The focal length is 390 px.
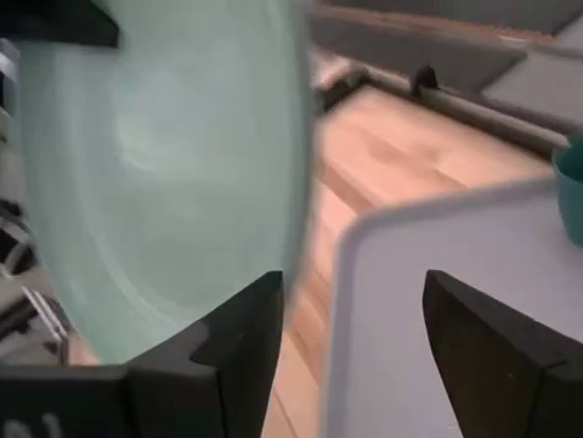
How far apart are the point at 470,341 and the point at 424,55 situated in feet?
9.036

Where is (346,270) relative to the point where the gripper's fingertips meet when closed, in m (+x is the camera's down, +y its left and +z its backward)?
(0.047, -0.055, -0.398)

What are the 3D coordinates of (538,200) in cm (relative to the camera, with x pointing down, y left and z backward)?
(-2.3, -30.1, -45.7)

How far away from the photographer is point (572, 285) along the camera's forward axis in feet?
1.226

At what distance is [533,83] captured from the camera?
72.42 inches

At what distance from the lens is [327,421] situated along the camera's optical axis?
37.7cm

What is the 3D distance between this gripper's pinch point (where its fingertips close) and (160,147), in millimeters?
155

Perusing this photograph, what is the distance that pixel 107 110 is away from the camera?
0.247 metres

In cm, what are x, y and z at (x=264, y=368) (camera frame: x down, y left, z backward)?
(3.1, 0.6, -8.2)

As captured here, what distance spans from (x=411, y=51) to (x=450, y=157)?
2325mm

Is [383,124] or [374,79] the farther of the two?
[374,79]

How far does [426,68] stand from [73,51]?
0.622 m

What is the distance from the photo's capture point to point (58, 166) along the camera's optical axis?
264 mm

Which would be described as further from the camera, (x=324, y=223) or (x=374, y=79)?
(x=374, y=79)

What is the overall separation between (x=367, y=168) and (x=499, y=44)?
2.081 m

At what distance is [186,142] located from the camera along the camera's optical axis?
0.205 meters

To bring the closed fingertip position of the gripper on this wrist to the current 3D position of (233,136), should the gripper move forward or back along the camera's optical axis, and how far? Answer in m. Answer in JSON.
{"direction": "forward", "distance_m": 0.068}

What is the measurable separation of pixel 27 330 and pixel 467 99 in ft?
3.070

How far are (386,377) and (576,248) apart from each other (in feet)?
0.801

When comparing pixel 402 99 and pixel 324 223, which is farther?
pixel 402 99

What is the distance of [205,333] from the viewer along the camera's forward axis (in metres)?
0.070

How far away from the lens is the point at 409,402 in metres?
0.373

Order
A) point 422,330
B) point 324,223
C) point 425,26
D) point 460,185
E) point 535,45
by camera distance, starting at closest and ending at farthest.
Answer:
1. point 422,330
2. point 460,185
3. point 324,223
4. point 535,45
5. point 425,26

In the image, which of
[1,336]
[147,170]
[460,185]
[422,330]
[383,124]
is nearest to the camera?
[147,170]

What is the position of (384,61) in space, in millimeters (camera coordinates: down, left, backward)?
(-1077, -639, -2657)

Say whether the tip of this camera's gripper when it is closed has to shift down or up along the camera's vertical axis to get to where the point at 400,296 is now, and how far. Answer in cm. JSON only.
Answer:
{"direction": "down", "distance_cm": 7.2}

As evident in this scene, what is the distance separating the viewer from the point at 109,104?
0.245 m
